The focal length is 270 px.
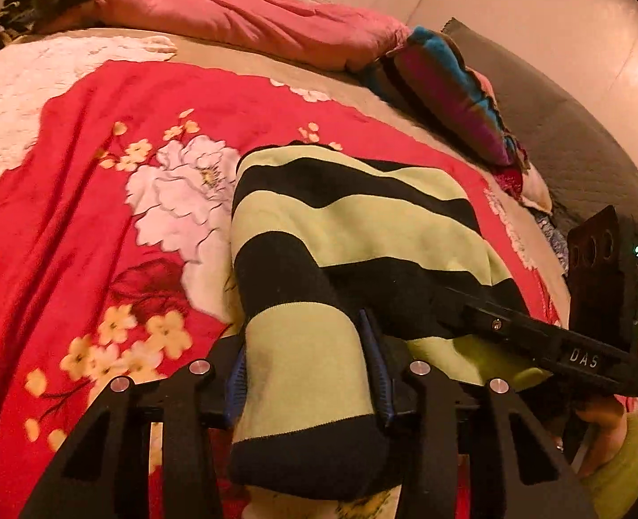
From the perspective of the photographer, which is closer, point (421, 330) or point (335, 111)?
point (421, 330)

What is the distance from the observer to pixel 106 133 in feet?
0.62

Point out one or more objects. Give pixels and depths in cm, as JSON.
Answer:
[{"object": "pink pillow", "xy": [237, 23], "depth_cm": 45.6}, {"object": "striped garment", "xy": [344, 233], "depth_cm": 14.3}]

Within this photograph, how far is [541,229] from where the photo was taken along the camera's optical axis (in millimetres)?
768

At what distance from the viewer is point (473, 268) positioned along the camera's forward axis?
0.15 meters

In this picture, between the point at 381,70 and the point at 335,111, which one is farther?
the point at 381,70

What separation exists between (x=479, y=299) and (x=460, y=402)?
82 millimetres

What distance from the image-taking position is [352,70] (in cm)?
68.7

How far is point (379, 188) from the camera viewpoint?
0.17 metres

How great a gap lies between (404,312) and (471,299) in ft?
0.13

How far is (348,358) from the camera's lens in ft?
0.27

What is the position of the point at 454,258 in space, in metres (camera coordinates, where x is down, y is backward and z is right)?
(0.000, -0.148, 0.080)

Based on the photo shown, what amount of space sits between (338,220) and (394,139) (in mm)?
392

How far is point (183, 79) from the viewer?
0.29 m

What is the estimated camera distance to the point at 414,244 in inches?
5.60

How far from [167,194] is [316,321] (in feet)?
0.60

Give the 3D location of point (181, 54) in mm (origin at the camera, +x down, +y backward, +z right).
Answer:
(-419, -393, -279)

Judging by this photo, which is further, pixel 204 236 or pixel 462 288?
pixel 204 236
